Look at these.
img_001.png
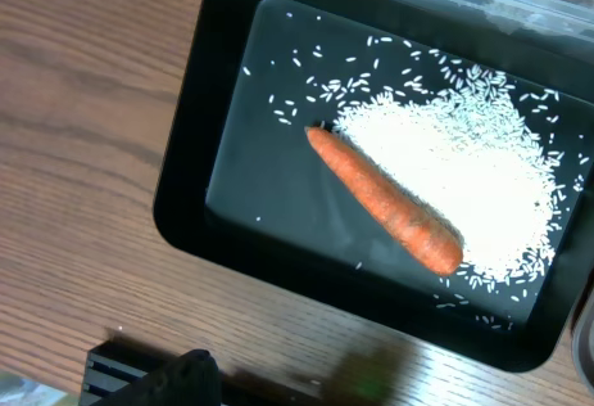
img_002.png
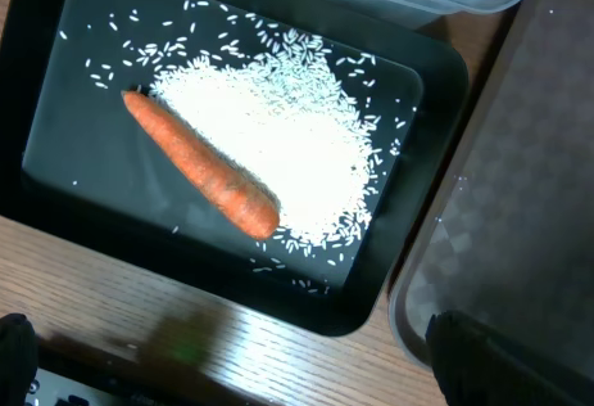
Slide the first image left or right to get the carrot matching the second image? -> left
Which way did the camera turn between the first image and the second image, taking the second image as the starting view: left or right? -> left
